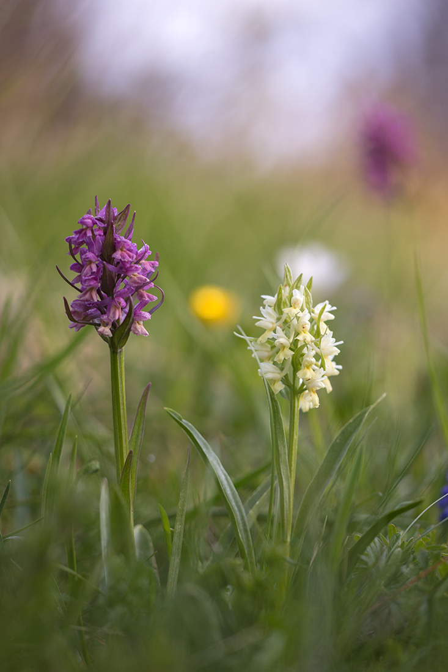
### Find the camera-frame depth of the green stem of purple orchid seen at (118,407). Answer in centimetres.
roughly 26 centimetres

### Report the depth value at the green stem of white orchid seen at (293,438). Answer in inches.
roughly 10 inches

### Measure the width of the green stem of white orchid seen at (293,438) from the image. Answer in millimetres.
roughly 4 millimetres

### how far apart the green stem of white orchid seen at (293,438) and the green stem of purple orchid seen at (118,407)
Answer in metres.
roughly 0.08 metres

